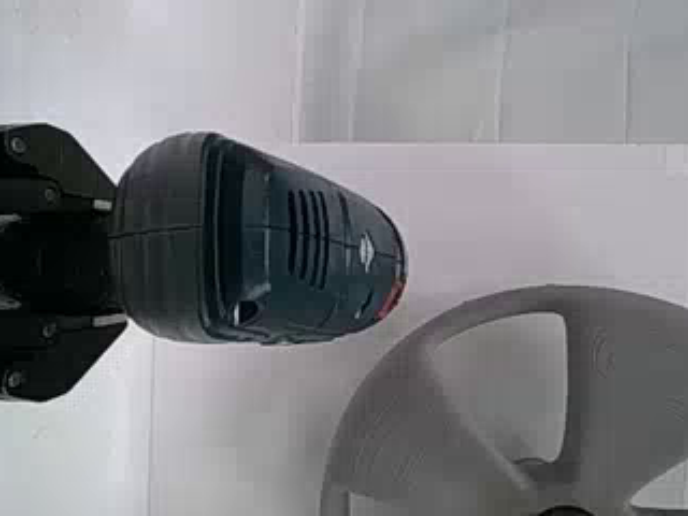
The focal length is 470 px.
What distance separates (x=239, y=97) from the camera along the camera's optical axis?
0.584 meters

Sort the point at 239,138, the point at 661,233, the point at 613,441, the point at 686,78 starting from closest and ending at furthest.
1. the point at 613,441
2. the point at 661,233
3. the point at 239,138
4. the point at 686,78

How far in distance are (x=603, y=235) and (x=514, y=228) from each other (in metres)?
0.061

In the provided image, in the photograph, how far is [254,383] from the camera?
363mm

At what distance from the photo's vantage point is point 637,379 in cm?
24.9

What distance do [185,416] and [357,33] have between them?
2.758 ft

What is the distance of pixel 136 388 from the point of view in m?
0.360

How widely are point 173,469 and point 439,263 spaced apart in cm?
27.0

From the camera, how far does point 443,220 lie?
353mm

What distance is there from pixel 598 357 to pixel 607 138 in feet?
2.647

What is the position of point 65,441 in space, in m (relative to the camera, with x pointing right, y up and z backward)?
(-0.177, -0.117, -0.280)

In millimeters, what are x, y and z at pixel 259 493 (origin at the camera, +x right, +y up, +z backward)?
(-68, -187, -361)

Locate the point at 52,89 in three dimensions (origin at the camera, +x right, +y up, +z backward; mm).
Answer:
(-164, 95, -250)

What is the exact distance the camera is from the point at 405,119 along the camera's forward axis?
3.081ft

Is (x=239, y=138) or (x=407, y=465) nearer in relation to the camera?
(x=407, y=465)

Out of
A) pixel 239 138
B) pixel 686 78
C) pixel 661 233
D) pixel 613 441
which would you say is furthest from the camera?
pixel 686 78

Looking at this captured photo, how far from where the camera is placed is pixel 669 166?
1.120 ft

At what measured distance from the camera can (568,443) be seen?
26.8 centimetres

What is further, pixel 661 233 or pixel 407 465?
pixel 661 233

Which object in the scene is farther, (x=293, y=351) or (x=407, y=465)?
(x=293, y=351)

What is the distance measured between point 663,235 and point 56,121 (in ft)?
1.325

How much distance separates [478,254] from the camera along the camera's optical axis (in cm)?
35.1

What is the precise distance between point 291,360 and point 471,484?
0.507 feet
